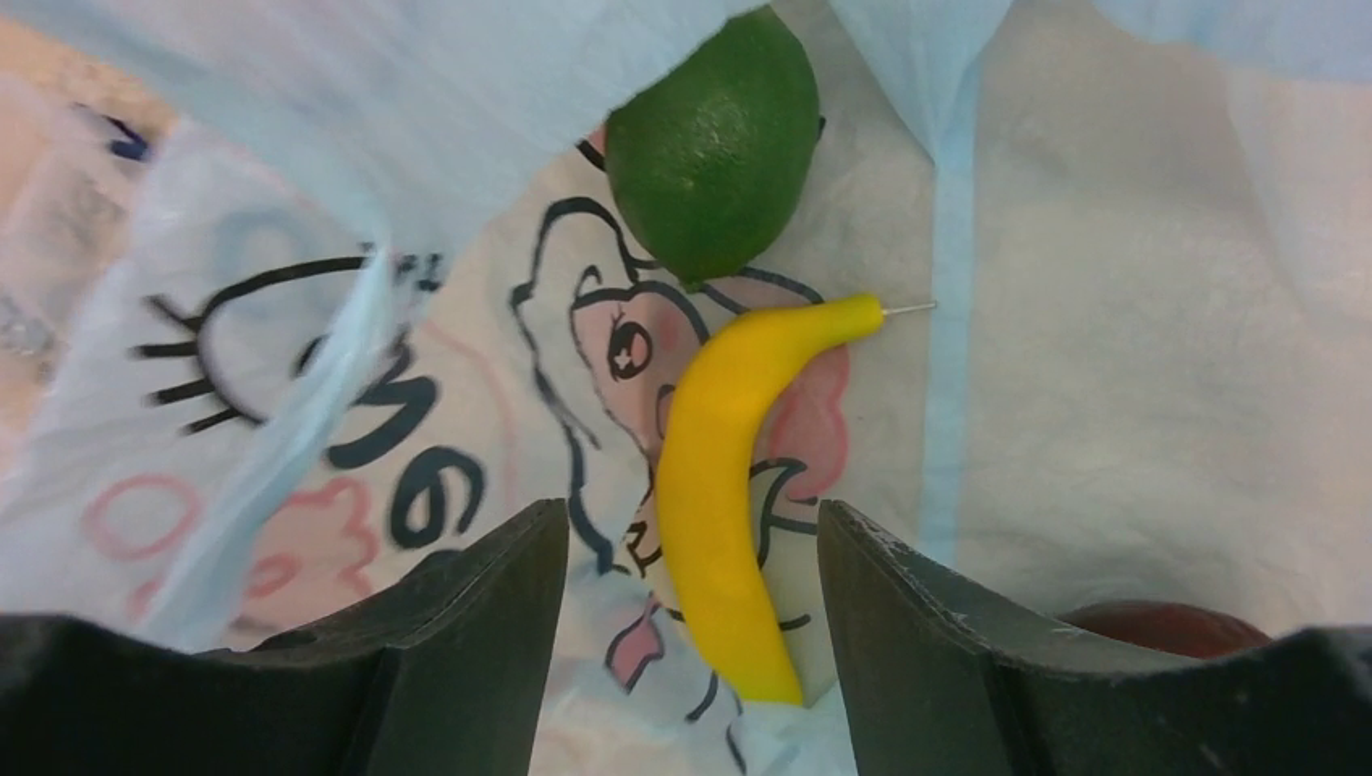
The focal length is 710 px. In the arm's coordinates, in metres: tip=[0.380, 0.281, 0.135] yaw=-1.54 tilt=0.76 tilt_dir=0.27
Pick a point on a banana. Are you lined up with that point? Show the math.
Banana: pixel (728, 487)
Spot straight below the gripper: (755, 452)
Error right in the image ≈ -0.008 m
Error up in the image ≈ -0.012 m
Image right, in the arm's axes = (cos(yaw), sin(yaw)) = (cos(-1.54), sin(-1.54)) = (0.031, -1.000)
Image up, in the arm's axes = (-sin(yaw), cos(yaw)) = (1.000, 0.031)
Move = error right × image right + error up × image up = -0.008 × (0.031, -1.000) + (-0.012) × (1.000, 0.031) = (-0.012, 0.008) m
New position = tip + move = (0.380, 0.281) + (-0.012, 0.008) = (0.368, 0.289) m
Length of the move = √((-0.012)² + 0.008²) = 0.014 m
Lined up (within 0.02 m)? 0.014 < 0.02, so yes
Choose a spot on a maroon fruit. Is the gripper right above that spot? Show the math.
Maroon fruit: pixel (1165, 628)
Spot straight below the gripper: (755, 452)
Error right in the image ≈ 0.130 m
Error up in the image ≈ -0.052 m
Image right, in the arm's axes = (cos(yaw), sin(yaw)) = (cos(-1.54), sin(-1.54)) = (0.031, -1.000)
Image up, in the arm's axes = (-sin(yaw), cos(yaw)) = (1.000, 0.031)
Move = error right × image right + error up × image up = 0.130 × (0.031, -1.000) + (-0.052) × (1.000, 0.031) = (-0.048, -0.132) m
New position = tip + move = (0.380, 0.281) + (-0.048, -0.132) = (0.332, 0.149) m
Length of the move = √((-0.048)² + (-0.132)²) = 0.140 m
Lined up (within 0.02 m)? 0.140 ≥ 0.02, so no
